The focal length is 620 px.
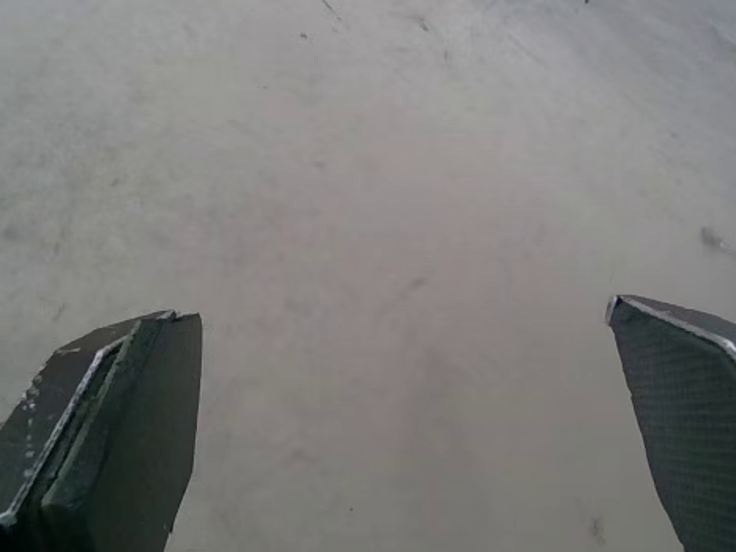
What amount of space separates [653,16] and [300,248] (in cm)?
25.7

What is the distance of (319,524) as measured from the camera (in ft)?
0.395

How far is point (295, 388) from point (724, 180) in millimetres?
206

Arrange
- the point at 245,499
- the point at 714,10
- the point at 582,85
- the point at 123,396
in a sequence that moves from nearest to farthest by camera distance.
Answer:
the point at 123,396 → the point at 245,499 → the point at 582,85 → the point at 714,10

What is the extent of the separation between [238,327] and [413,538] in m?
0.058

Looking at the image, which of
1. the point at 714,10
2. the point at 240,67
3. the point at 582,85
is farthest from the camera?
the point at 714,10

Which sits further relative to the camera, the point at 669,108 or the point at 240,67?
the point at 669,108

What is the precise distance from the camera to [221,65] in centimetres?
18.5

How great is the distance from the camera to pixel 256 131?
0.572 ft

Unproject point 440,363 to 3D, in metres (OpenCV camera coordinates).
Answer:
(0.018, 0.021, 0.152)

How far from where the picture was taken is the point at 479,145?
0.207 metres

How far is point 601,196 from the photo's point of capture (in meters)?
0.216

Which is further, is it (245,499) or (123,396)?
(245,499)

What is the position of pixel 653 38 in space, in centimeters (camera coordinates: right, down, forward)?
(13.6, -11.3, 30.2)

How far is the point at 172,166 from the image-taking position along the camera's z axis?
157 mm

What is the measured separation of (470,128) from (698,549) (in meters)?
0.162

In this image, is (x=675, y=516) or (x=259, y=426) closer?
(x=675, y=516)

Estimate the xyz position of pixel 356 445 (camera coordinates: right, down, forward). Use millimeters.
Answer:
(-2, 36, 132)

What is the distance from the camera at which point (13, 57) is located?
158mm

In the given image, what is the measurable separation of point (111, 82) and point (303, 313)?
8.3cm

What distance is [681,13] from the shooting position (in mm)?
333

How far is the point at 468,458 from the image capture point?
140mm

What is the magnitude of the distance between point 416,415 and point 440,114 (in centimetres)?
11.0
